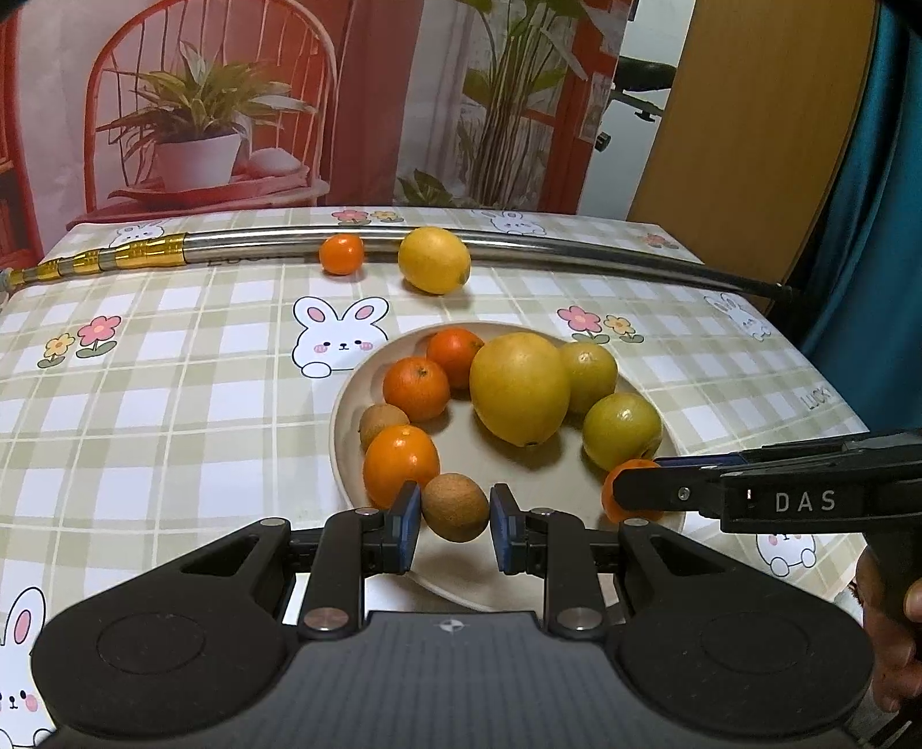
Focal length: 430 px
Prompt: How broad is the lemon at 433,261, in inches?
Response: Approx. 2.2 inches.

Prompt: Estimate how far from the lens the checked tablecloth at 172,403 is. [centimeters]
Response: Approx. 21.1 centimeters.

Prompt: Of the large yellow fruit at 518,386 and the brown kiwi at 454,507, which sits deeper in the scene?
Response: The large yellow fruit.

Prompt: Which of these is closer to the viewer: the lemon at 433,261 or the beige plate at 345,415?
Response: The beige plate.

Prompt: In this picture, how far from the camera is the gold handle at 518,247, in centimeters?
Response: Approx. 38.1 centimeters.

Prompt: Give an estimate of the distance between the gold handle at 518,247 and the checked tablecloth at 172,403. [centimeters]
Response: Approx. 31.3 centimeters.

